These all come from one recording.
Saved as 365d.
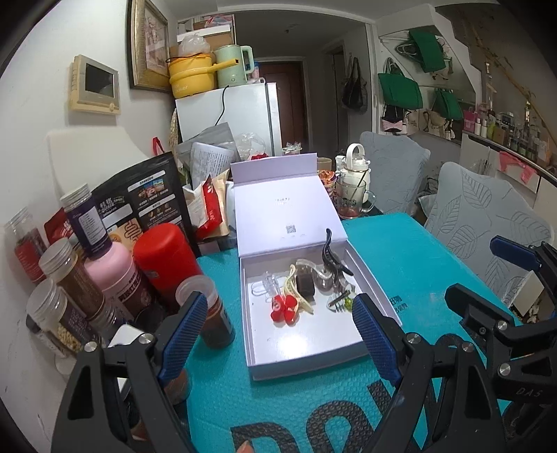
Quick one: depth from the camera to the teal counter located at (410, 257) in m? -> Roughly 0.424 metres.
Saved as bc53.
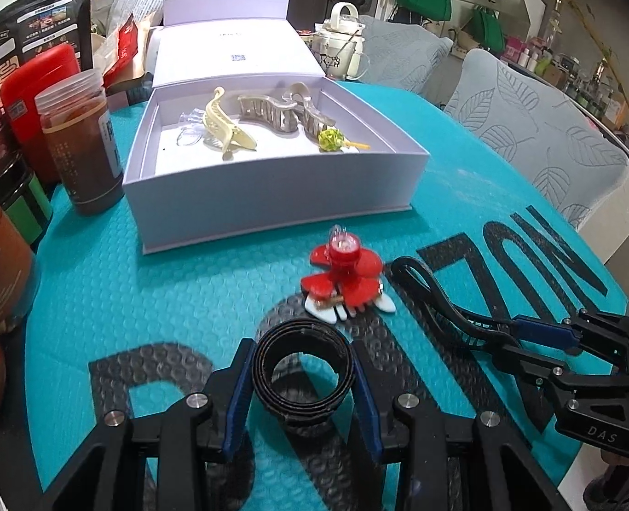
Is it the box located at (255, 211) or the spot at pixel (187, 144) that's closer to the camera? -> The box located at (255, 211).
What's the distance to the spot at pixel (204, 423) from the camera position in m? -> Roughly 0.066 metres.
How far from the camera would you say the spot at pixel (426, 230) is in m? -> Roughly 0.229 metres.
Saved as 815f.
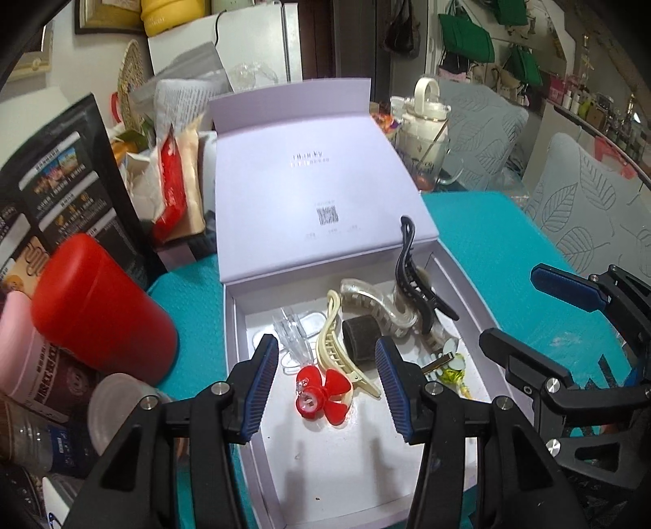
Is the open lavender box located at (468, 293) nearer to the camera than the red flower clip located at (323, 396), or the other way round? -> The red flower clip.
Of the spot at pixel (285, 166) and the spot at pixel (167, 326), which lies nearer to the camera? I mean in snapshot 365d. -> The spot at pixel (167, 326).
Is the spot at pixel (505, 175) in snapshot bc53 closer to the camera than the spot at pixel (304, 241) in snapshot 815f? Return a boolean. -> False
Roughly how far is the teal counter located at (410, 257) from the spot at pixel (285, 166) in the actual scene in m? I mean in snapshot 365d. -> Roughly 0.383 metres.
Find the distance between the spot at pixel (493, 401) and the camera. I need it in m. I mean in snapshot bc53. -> Roughly 0.137 metres.
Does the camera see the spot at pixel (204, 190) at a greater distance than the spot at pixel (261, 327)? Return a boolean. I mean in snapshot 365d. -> True
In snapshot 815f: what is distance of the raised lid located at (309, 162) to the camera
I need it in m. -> Roughly 0.264 metres.
